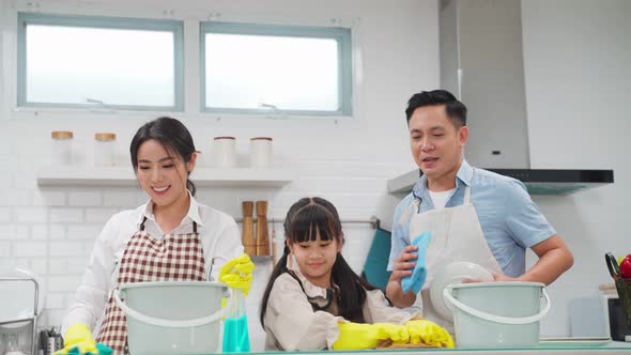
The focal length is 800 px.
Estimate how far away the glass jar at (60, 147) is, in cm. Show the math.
Edges: (62, 130), (62, 165)
Real span ≈ 17.4 cm
Span in pixels = 165 - 130 = 35 px
Distance = focal length · real span / span in pixels = 800 · 17.4 / 35 = 397.7 cm
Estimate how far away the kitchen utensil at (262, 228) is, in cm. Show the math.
Edges: (262, 200), (262, 256)
Real span ≈ 29.8 cm
Span in pixels = 256 - 200 = 56 px
Distance = focal length · real span / span in pixels = 800 · 29.8 / 56 = 425.7 cm
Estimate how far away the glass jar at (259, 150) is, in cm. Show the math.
Edges: (261, 136), (261, 167)
Real span ≈ 16.4 cm
Span in pixels = 167 - 136 = 31 px
Distance = focal length · real span / span in pixels = 800 · 16.4 / 31 = 423.2 cm
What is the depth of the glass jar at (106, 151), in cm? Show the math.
Edges: (105, 132), (105, 166)
Real span ≈ 17.5 cm
Span in pixels = 166 - 132 = 34 px
Distance = focal length · real span / span in pixels = 800 · 17.5 / 34 = 411.8 cm
